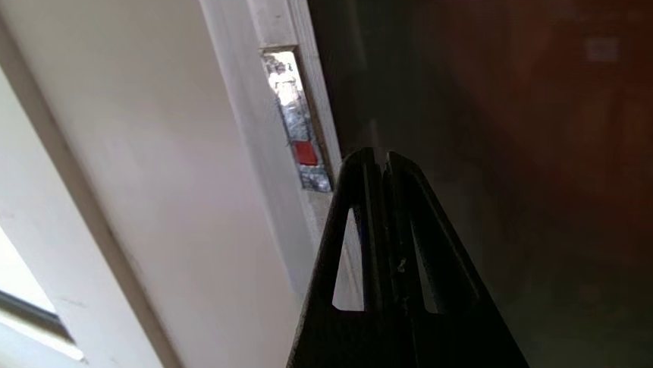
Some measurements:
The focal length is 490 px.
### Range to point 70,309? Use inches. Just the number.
47.3

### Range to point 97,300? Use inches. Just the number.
42.4

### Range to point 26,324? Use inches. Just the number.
61.2

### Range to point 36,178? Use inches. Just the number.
36.2

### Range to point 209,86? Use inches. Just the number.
23.2

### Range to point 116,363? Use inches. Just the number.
48.9

